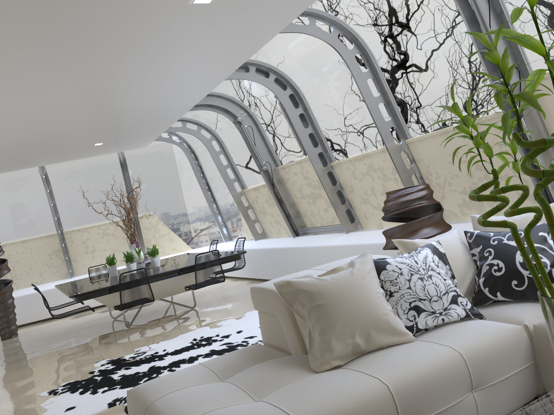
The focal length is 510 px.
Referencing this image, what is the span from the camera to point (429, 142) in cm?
548

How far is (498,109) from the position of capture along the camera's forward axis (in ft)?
15.5

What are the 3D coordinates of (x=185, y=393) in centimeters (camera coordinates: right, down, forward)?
(-47, 96, 265)

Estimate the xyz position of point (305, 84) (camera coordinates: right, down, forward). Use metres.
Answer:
(0.37, -1.63, 6.81)

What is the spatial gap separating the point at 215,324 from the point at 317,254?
1855 mm

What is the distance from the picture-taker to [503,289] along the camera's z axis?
2.99 metres

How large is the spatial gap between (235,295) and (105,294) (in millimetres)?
2430

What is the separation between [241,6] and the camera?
398 centimetres

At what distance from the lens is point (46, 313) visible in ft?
34.0

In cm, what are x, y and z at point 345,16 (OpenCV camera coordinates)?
(72, -200, 538)

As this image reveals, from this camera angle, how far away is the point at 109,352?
626 cm

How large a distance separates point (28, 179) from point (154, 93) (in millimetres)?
5660

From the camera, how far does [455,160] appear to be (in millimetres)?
5313

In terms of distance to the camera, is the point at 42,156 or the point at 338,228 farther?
the point at 42,156

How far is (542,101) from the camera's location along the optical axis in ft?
14.0

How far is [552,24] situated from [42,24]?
3783mm

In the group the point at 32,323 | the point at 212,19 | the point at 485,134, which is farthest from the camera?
the point at 32,323

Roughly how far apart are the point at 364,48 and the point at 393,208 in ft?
6.30

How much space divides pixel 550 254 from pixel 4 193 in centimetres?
1015

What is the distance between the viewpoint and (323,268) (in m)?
3.50

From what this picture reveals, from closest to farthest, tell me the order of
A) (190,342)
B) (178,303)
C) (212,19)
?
(212,19), (190,342), (178,303)

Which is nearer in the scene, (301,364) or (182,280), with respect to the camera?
(301,364)

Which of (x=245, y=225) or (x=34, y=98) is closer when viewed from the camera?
(x=34, y=98)
